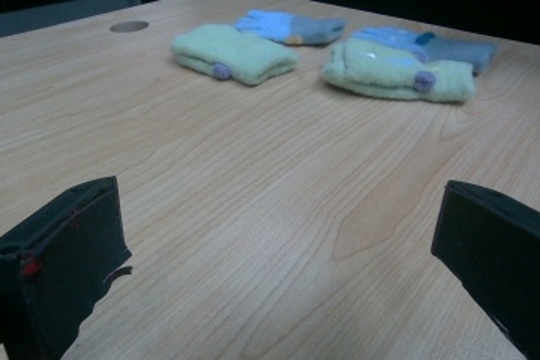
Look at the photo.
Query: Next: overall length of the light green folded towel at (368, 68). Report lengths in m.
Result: About 0.113m
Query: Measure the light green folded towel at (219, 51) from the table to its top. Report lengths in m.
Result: About 0.025m
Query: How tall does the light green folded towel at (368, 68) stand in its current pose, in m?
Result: About 0.027m
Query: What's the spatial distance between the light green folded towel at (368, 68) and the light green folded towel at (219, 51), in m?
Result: About 0.129m
